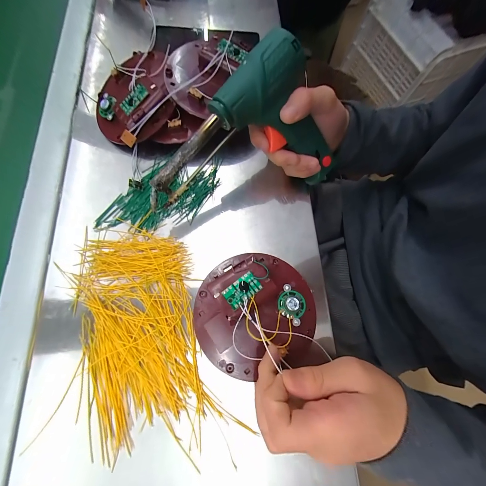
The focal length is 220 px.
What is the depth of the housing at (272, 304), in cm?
22.2
